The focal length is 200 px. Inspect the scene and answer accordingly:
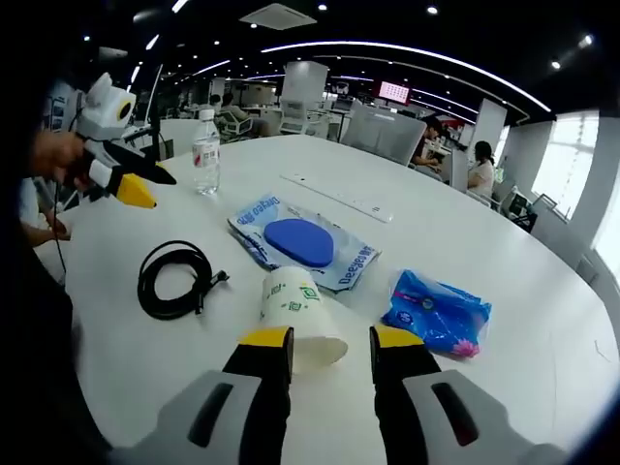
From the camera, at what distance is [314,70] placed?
4118mm

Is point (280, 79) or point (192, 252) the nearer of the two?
point (192, 252)

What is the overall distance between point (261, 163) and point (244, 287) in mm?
483

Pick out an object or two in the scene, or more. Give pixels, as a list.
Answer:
- paper cup (295, 315)
- bench (542, 291)

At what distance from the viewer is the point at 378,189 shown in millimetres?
565

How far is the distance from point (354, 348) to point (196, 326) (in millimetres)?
173

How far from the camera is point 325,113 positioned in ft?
10.985

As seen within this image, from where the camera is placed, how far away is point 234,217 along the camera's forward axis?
1.029 feet

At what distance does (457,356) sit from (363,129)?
1.187m

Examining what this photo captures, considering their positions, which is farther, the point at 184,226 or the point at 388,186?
the point at 388,186

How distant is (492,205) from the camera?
5.971 ft

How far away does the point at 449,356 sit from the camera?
0.189 m

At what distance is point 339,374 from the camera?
0.169 m

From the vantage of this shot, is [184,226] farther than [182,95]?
No

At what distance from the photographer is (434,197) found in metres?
0.639

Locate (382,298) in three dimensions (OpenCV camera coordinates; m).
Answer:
(0.073, 0.081, 0.255)

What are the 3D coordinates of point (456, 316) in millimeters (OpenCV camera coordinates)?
(157, 96, 198)

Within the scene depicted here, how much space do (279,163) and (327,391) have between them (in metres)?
0.621
